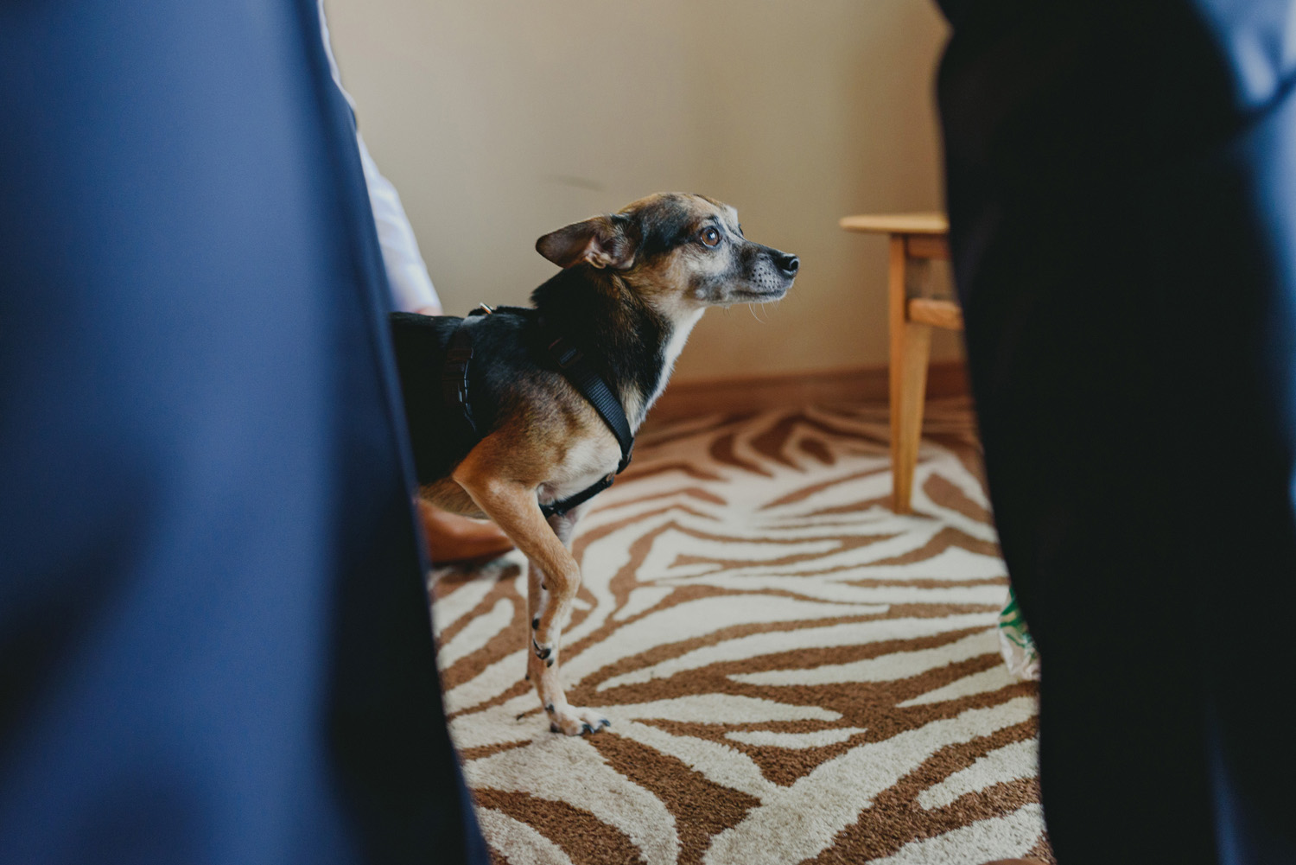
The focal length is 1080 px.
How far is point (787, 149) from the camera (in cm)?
195.6
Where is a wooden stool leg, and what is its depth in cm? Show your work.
Pixel: (904, 381)
Opposite edges: (901, 236), (906, 512)
Size in pixels = √((906 − 901)² + (512 − 236)²) = 276 px
Actual size ≈ 35.2 cm
Distance from the camera = focal length × actual size ÷ size in pixels = 1080 × 35.2 ÷ 276 = 137.7 cm
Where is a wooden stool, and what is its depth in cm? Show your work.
Pixel: (911, 327)
Opposite edges: (906, 512), (914, 213)
Size in pixels = √((914 − 906)² + (512 − 213)²) = 299 px
Actual size ≈ 37.1 cm
Distance from the camera = focal length × actual size ÷ size in pixels = 1080 × 37.1 ÷ 299 = 134.0 cm
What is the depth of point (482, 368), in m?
0.867
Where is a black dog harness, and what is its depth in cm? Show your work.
Pixel: (568, 368)
Opposite edges: (448, 345), (632, 449)
Size in pixels = √((632 − 448)² + (449 − 345)²) = 211 px
Actual size ≈ 16.7 cm
Distance from the camera = focal length × actual size ÷ size in pixels = 1080 × 16.7 ÷ 211 = 85.5 cm
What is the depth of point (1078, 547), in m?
0.491
